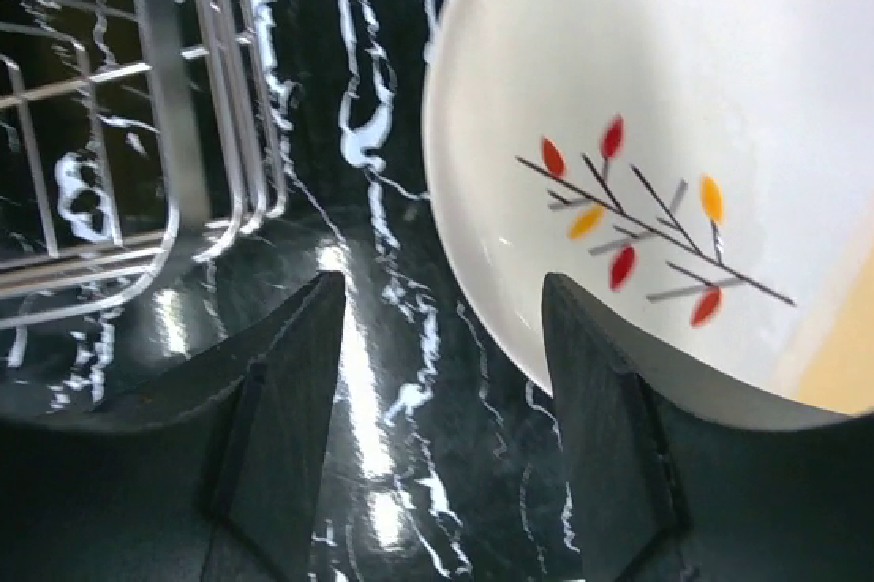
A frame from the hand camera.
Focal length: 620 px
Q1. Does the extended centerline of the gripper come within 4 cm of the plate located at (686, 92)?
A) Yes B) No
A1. B

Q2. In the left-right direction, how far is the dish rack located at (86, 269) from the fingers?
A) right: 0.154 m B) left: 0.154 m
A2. B

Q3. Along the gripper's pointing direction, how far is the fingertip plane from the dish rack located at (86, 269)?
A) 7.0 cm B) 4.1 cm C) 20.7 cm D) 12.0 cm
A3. A

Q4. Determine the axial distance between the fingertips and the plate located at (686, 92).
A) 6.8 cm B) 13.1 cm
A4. A

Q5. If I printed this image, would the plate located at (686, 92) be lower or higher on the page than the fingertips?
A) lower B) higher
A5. B

